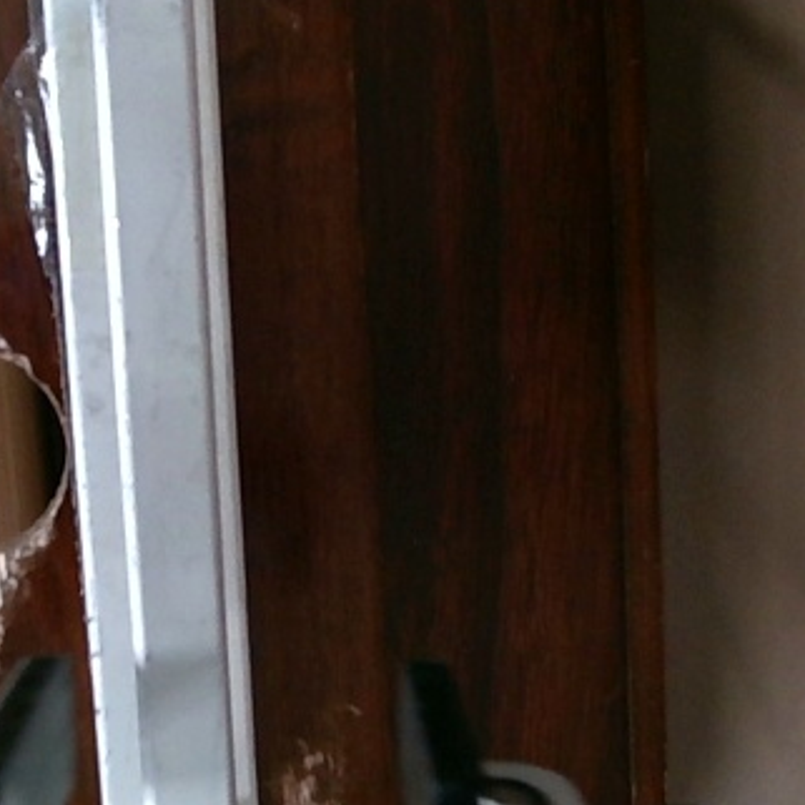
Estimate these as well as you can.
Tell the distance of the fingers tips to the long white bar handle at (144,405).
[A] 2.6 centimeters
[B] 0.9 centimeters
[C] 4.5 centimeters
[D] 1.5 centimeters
C
